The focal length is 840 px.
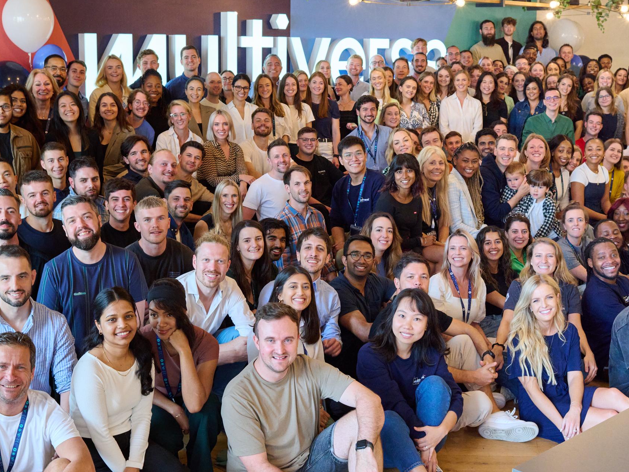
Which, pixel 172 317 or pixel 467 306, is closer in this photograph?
pixel 172 317

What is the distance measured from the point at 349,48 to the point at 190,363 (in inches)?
333

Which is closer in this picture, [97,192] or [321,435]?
[321,435]

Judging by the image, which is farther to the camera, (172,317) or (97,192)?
(97,192)

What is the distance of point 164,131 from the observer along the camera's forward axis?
259 inches

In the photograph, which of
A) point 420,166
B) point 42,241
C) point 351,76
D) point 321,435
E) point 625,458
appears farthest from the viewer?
point 351,76

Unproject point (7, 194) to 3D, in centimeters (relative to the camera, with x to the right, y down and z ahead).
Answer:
(-138, -19, 381)

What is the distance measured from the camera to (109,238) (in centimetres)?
436

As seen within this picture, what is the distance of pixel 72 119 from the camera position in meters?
5.38

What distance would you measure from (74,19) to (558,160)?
5.07 m

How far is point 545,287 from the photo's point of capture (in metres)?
4.02

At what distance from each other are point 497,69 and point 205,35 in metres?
3.42

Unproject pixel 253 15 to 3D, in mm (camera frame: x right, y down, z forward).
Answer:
(-739, -2679, 10290)

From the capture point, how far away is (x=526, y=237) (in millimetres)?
5255

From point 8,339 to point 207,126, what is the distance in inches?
164

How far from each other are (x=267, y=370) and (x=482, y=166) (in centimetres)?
347

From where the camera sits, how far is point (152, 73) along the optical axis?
21.8 ft

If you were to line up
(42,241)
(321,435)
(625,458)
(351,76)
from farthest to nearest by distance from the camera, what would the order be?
(351,76) → (42,241) → (321,435) → (625,458)

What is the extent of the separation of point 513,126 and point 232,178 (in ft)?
12.6

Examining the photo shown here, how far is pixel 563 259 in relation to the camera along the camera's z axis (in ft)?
16.3

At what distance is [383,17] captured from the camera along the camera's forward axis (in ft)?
38.6

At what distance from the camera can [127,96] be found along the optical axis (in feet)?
22.0

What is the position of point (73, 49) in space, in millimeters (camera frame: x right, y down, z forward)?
(-2471, -1908, 8684)
